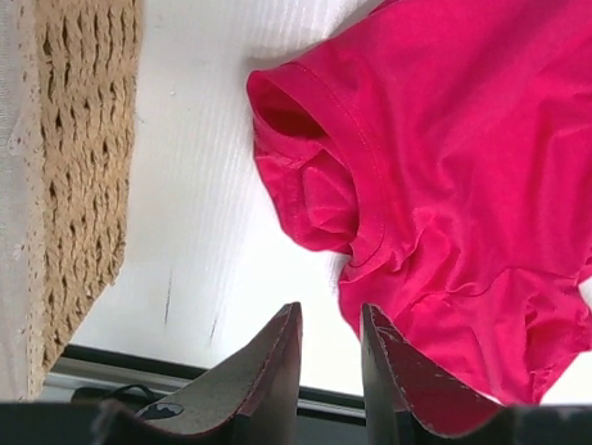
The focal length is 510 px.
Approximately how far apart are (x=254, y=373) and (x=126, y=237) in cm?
32.9

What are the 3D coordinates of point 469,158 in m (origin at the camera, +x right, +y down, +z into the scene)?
(0.116, -0.042, 0.331)

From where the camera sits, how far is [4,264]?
0.20 metres

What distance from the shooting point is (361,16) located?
1.034 feet

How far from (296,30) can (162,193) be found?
15.0cm

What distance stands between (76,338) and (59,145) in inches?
9.94

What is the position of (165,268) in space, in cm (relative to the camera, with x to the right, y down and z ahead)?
(-10.4, 3.7, 40.8)

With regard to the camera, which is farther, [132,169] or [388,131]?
[132,169]

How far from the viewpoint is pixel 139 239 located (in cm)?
39.7

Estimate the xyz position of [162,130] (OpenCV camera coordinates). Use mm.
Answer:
(-91, -62, 356)

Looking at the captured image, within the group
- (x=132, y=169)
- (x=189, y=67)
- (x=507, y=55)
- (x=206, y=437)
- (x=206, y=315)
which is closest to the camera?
(x=206, y=437)

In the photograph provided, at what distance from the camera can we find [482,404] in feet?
0.24

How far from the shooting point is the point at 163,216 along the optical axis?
38.7 centimetres

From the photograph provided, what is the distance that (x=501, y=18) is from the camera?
0.979 ft

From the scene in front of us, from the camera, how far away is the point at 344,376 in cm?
45.8

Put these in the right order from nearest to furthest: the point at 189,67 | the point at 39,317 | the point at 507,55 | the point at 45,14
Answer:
the point at 45,14, the point at 39,317, the point at 507,55, the point at 189,67

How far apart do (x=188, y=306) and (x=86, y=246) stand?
127mm

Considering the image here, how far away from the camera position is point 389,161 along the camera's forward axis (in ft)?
1.05

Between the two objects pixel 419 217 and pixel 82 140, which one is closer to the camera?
pixel 82 140

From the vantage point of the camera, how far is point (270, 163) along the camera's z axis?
0.35 metres

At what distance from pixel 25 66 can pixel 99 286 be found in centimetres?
21.4

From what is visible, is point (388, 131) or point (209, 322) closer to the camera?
point (388, 131)

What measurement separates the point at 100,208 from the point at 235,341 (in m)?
0.17
